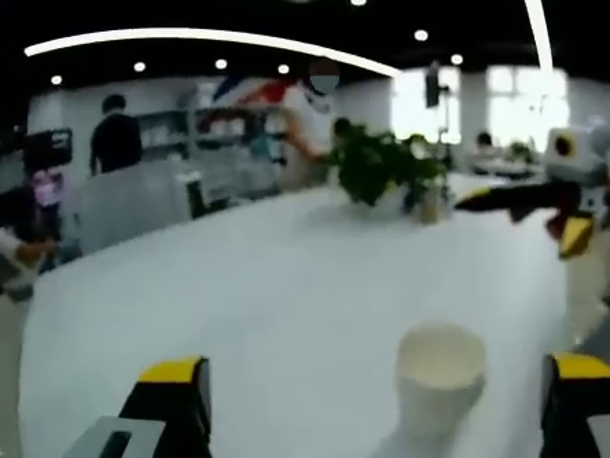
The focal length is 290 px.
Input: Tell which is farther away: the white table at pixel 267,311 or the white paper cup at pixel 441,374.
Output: white table
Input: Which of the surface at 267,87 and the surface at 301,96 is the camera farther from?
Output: surface at 267,87
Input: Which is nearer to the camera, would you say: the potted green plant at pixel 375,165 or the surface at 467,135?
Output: potted green plant at pixel 375,165
